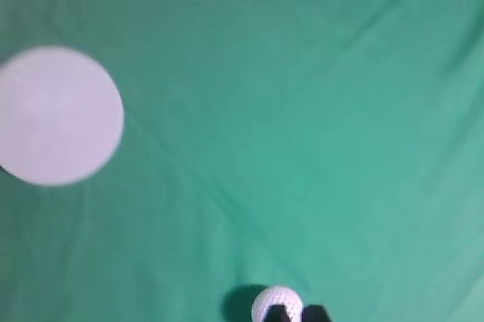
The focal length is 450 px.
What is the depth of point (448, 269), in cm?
38.9
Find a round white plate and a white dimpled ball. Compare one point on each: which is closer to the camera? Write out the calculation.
Round white plate: at (62, 114), depth ≈ 41.8 cm
White dimpled ball: at (274, 295), depth ≈ 34.7 cm
Comparison: 34.7 < 41.8
Closer to the camera: white dimpled ball
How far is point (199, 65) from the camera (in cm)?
43.6
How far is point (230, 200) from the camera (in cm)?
40.4
